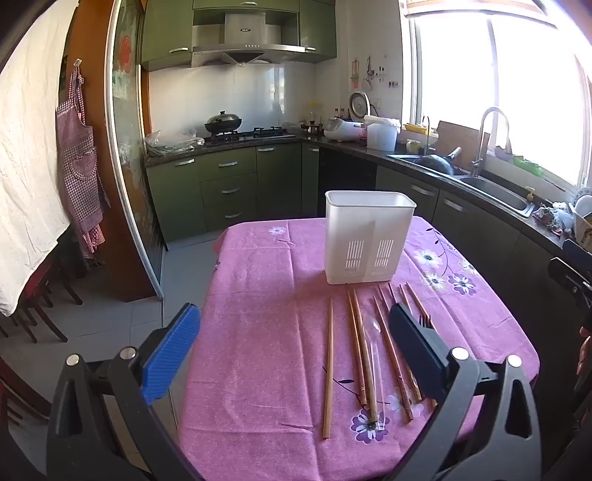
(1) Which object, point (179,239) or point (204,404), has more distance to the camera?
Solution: point (179,239)
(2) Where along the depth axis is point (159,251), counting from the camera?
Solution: 1.53 m
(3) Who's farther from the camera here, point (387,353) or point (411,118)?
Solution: point (411,118)
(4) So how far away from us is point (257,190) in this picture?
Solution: 1.86 m
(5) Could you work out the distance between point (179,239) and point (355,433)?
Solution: 1.91 m
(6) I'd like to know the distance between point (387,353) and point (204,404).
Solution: 0.26 m
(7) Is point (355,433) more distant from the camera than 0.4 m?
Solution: no
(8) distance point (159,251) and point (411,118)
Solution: 2.22 m
